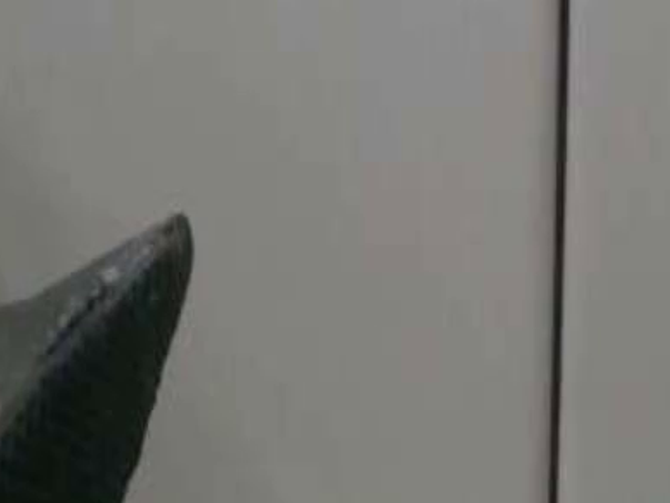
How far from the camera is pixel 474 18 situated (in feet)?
2.017

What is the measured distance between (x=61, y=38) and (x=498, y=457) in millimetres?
461

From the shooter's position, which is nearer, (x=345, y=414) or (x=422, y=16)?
(x=422, y=16)

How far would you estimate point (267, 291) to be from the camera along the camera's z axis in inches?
29.96

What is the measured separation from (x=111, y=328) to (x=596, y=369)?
0.607 meters

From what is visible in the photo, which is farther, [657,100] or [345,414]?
[345,414]

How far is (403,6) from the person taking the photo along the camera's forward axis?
2.082ft

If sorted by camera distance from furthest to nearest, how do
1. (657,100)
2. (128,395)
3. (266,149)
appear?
(266,149), (657,100), (128,395)

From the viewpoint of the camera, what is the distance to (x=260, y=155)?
72.2 cm

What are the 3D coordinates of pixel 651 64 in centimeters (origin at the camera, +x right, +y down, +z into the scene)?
(22.5, -10.0, 57.0)

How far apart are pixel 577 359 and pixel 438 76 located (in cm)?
20.5

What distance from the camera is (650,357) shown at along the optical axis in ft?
2.092

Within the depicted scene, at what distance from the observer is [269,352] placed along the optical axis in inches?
30.73

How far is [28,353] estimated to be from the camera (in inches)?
3.82

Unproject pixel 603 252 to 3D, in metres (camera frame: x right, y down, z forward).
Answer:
(0.208, 0.001, 0.627)

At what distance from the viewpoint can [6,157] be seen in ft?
2.709

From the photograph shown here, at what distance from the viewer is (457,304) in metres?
0.692

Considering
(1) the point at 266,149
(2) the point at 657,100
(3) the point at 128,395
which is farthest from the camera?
(1) the point at 266,149

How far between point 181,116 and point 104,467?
0.651 metres

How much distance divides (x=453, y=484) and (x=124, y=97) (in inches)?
14.94

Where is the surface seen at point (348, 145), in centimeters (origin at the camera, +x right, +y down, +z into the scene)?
(1.4, -6.4, 68.8)

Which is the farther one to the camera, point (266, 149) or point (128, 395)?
point (266, 149)

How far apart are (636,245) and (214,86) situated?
35.5cm
